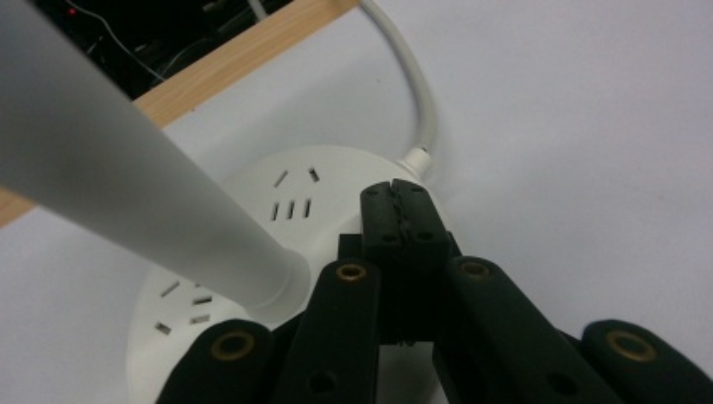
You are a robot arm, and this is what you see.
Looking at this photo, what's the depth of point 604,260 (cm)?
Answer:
It's 12.0 centimetres away.
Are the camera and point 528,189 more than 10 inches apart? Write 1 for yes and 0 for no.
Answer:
0
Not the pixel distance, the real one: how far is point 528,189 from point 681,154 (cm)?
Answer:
~5.2 centimetres
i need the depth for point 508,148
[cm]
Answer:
Looks like 15.2 centimetres.
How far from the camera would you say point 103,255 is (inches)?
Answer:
I'd say 7.8 inches.
